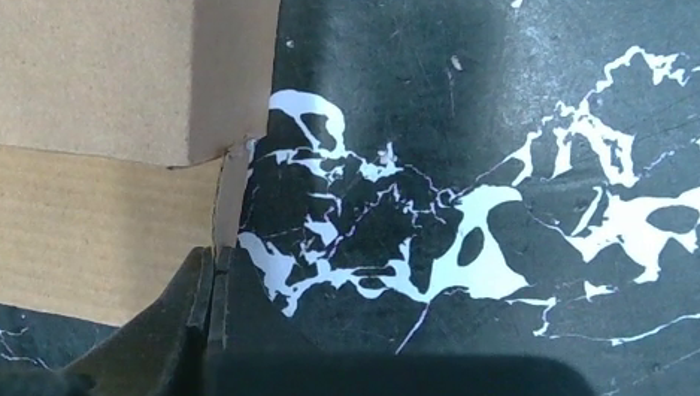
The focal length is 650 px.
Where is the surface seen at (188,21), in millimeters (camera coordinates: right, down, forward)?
(-27, -30, 106)

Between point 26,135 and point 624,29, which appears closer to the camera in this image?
point 26,135

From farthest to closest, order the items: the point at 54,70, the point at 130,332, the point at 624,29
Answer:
the point at 624,29 → the point at 54,70 → the point at 130,332

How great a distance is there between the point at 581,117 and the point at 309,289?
0.247ft

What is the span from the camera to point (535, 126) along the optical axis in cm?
15.2

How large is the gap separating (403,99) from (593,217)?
5.0 cm

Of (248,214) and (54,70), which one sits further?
(248,214)

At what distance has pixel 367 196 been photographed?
16.0 centimetres

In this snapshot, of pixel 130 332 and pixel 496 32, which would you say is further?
pixel 496 32

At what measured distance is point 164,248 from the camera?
0.16 m

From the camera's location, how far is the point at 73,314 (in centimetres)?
16.5

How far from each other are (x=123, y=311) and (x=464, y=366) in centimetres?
14.5

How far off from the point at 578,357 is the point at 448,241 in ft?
0.13

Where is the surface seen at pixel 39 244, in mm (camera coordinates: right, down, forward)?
(-83, 13, 163)

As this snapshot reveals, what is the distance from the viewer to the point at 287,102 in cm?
15.8

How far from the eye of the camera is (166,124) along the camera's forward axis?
110mm

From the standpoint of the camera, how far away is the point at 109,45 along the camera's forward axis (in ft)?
0.35

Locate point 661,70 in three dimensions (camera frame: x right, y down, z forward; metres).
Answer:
(0.065, -0.027, 0.147)

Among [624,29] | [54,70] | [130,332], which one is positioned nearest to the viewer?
[130,332]

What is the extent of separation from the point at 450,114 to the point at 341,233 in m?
0.04

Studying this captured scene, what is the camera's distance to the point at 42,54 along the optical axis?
0.11 metres

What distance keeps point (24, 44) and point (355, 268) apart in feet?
0.30

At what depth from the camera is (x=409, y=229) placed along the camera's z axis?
161mm
